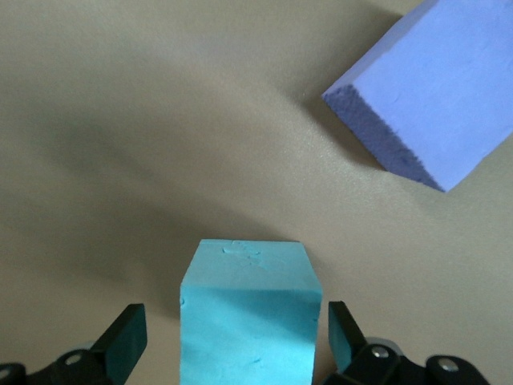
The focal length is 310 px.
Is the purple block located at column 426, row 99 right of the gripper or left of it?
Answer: right
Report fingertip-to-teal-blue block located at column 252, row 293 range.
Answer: about 38mm
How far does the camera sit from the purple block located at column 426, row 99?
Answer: about 119mm
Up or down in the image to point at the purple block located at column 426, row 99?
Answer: up
